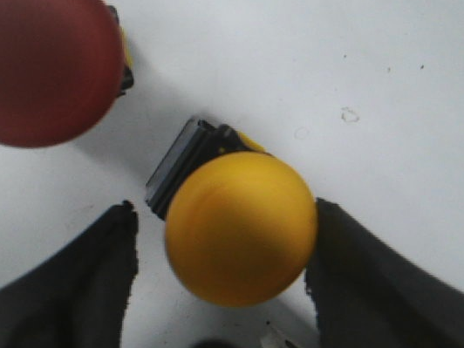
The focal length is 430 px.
Prompt: How far is the red button located at (x=32, y=44) located from the yellow button located at (x=242, y=227)? Measure in m. Tell me briefly.
Response: My estimate is 0.061 m.

Prompt: Judging by the image, how wide do you think the yellow button located at (x=242, y=227) is? Measure in m. Tell me briefly.
Response: About 0.038 m.

Prompt: What's the depth to the yellow button located at (x=242, y=227)? Measure in m. Tell me briefly.
Response: Around 0.103 m.

Prompt: How far does the red button located at (x=32, y=44) lie from the point of view of this shot? Measure in m. Tell me briefly.
Response: 0.087 m.

